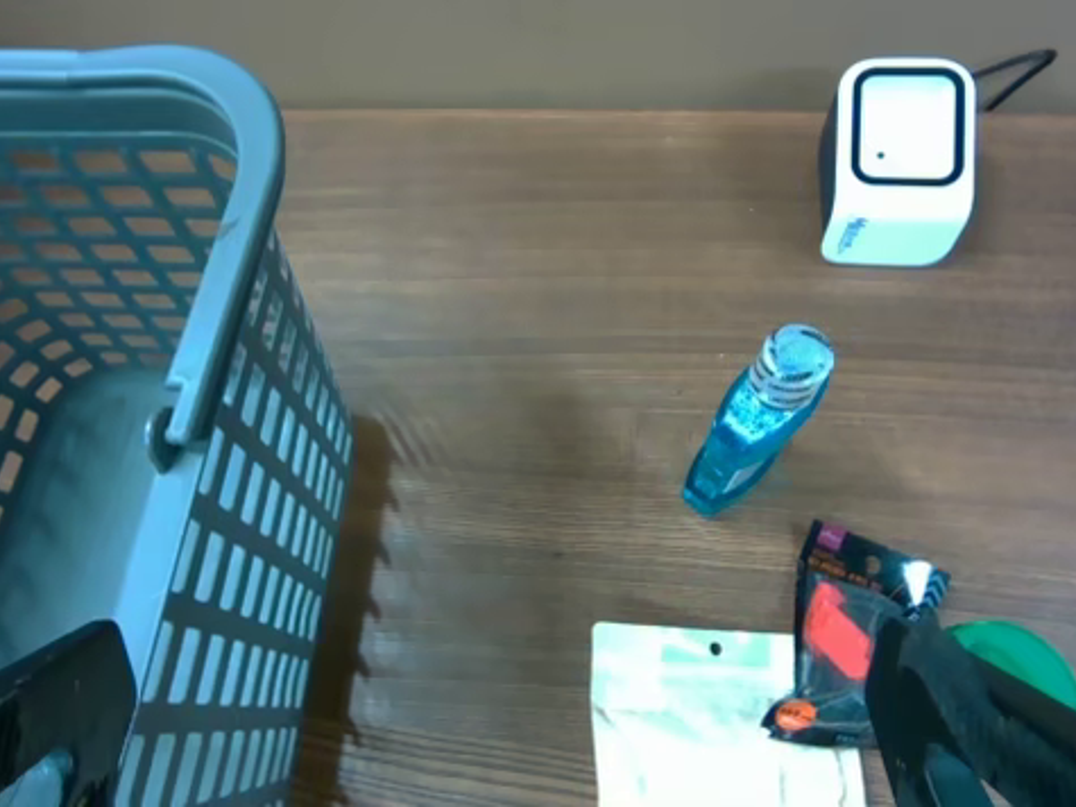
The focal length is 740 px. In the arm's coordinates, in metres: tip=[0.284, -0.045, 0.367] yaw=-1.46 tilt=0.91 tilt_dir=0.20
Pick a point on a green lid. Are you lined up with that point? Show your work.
Green lid: pixel (997, 640)
Spot straight below the gripper: (566, 732)
Gap right in the picture: about 0.213 m
Gap up in the picture: about 0.041 m
Picture right, in the arm's axes = (cos(yaw), sin(yaw)) = (cos(-1.46), sin(-1.46)) = (0.111, -0.994)
Picture up, in the arm's axes = (-sin(yaw), cos(yaw)) = (0.994, 0.111)
Move = gap right * picture right + gap up * picture up = 0.213 * (0.111, -0.994) + 0.041 * (0.994, 0.111) = (0.064, -0.207) m
Target = tip + move = (0.284, -0.045) + (0.064, -0.207) = (0.348, -0.252) m
Distance to move = sqrt(0.064^2 + (-0.207)^2) = 0.217 m
Lined up (within 0.02 m)? 0.217 >= 0.02, so no
